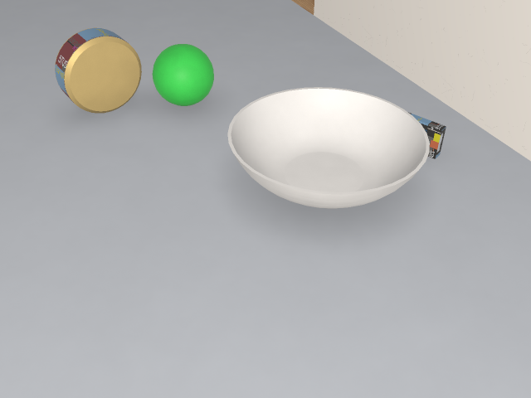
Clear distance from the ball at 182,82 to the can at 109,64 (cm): 1.2
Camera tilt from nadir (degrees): 52
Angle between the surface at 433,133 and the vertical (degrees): 0
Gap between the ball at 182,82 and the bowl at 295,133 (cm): 8.1
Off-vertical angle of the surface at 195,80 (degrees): 14
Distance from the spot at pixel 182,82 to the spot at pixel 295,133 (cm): 13.1
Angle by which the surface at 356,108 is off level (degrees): 57
